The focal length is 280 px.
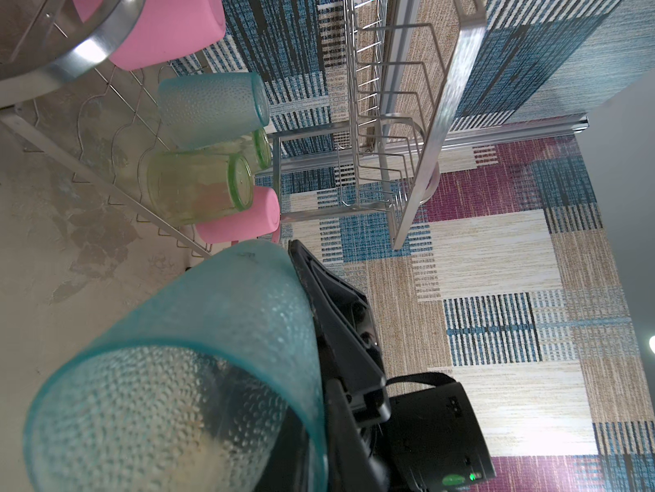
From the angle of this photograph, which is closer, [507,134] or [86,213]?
[86,213]

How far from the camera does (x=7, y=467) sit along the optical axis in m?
0.19

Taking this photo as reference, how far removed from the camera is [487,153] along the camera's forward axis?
0.80 metres

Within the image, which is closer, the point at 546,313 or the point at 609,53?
the point at 609,53

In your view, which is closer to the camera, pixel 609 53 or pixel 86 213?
pixel 86 213

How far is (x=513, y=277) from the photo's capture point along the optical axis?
0.75m

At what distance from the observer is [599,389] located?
695mm

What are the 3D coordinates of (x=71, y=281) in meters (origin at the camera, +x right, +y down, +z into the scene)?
(-0.237, 0.031, 0.245)

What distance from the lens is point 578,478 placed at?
0.68m

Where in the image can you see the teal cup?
(195, 361)

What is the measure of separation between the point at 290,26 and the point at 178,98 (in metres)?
0.24

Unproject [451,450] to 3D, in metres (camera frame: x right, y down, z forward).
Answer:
(0.081, 0.125, 0.187)

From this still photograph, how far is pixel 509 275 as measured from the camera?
0.75m

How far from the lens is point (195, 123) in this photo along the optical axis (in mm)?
317

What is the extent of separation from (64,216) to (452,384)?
35.8cm

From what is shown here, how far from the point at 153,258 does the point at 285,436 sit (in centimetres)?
36.4

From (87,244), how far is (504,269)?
865 millimetres

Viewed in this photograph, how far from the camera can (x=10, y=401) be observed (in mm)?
195
